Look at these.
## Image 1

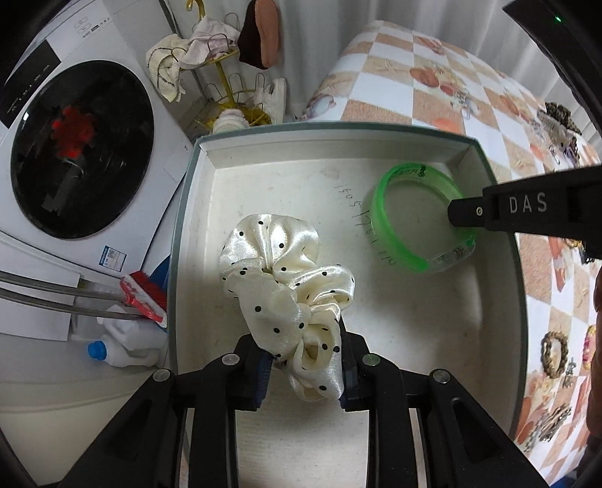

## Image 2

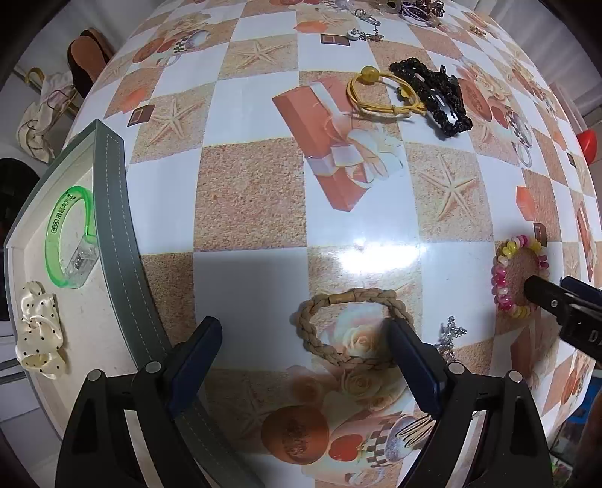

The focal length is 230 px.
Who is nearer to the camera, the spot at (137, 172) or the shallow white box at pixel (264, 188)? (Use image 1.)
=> the shallow white box at pixel (264, 188)
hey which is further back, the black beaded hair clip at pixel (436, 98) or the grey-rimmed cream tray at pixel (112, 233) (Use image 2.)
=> the black beaded hair clip
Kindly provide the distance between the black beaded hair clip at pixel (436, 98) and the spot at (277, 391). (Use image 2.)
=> 0.218 meters
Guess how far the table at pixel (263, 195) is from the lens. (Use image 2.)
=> 0.123 meters
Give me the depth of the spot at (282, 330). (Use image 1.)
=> 0.089 meters
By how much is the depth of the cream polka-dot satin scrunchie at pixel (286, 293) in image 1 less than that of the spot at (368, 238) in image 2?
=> 0.023 meters
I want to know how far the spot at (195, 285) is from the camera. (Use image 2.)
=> 0.119 meters
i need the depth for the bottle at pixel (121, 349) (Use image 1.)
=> 0.508 meters
